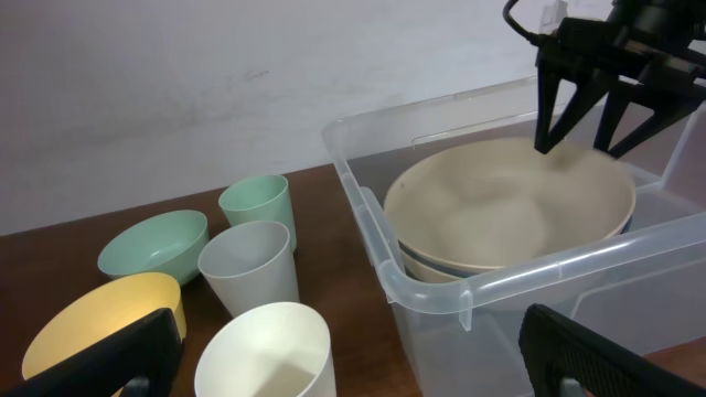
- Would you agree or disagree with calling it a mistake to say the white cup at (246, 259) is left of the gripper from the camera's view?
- Disagree.
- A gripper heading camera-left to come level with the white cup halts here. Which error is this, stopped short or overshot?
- Stopped short.
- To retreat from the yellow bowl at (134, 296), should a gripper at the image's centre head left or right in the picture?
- Right.
